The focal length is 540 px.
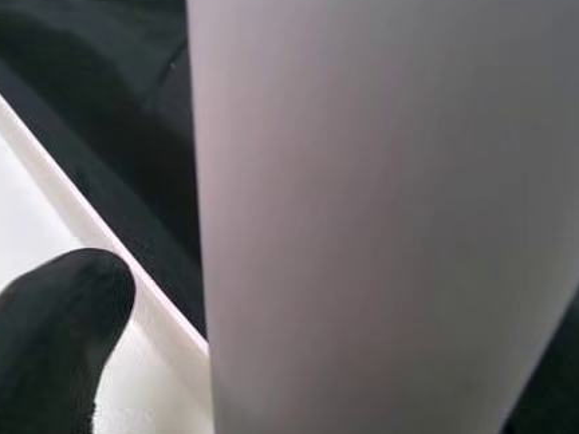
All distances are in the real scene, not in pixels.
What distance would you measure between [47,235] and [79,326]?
0.444 ft

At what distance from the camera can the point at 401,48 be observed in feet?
0.139

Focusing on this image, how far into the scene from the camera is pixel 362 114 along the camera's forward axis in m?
0.045

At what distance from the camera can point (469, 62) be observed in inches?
1.65

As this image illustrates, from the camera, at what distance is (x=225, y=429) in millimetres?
75

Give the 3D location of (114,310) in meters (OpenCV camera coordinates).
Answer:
(-0.026, 0.014, 0.080)

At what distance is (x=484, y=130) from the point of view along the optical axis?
0.146 feet

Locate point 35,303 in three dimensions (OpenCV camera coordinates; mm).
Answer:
(-33, 11, 68)

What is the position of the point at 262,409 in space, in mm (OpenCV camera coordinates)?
(-3, 23, 65)

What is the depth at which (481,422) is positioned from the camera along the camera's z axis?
0.067 metres

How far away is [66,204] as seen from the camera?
7.71 inches

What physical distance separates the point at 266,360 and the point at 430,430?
0.020 m

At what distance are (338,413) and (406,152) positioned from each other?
31 millimetres

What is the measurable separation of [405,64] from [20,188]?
0.207 meters

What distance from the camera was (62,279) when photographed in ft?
0.248

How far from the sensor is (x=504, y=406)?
0.069 m

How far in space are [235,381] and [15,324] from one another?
0.091ft
